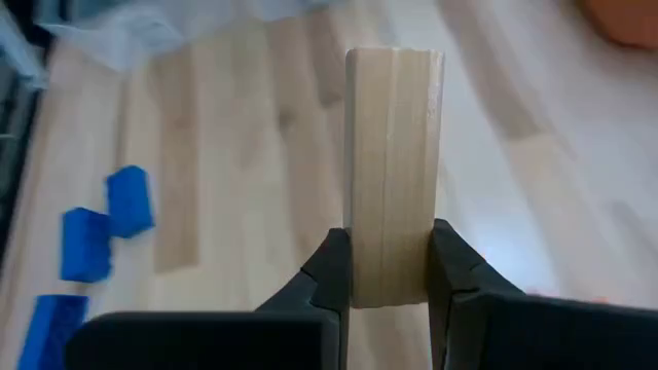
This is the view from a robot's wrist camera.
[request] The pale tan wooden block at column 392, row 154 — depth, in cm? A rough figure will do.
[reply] 9cm.
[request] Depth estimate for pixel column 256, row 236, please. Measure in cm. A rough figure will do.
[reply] 28cm.
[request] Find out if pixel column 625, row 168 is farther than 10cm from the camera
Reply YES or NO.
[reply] YES.
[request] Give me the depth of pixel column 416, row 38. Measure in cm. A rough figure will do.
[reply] 31cm.
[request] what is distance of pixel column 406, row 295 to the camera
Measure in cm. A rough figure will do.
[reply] 8cm.
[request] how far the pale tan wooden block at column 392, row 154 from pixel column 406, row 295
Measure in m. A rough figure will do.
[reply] 0.04m.
